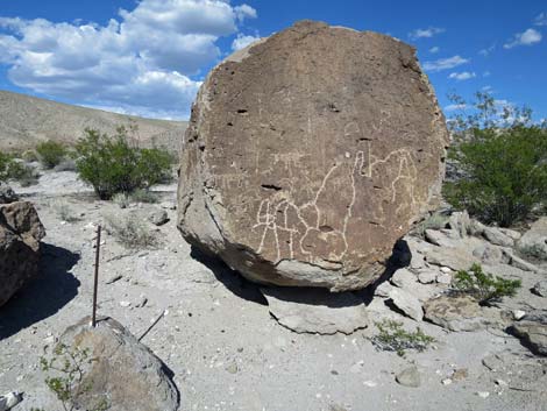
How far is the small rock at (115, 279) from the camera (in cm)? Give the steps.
Opposite edges: (105, 283), (122, 274)
Physical size ≈ 19.1 cm
Size in pixels = sqrt((122 - 105)^2 + (283 - 274)^2) = 19 px
Focal length ≈ 430 px
Depth = focal length * physical size / size in pixels = 430 * 19.1 / 19 = 432.3 cm
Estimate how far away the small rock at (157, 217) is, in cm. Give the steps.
Opposite edges: (149, 220), (167, 213)
Physical size ≈ 25.6 cm
Size in pixels = sqrt((167 - 149)^2 + (220 - 213)^2) = 19 px
Depth = focal length * physical size / size in pixels = 430 * 25.6 / 19 = 579.4 cm
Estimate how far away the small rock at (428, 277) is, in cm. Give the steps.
Opposite edges: (417, 276), (436, 276)
Physical size ≈ 22.1 cm
Size in pixels = 436 - 417 = 19 px
Depth = focal length * physical size / size in pixels = 430 * 22.1 / 19 = 500.2 cm
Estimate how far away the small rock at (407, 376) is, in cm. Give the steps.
Opposite edges: (395, 376), (420, 376)
Physical size ≈ 20.5 cm
Size in pixels = 420 - 395 = 25 px
Depth = focal length * physical size / size in pixels = 430 * 20.5 / 25 = 352.6 cm
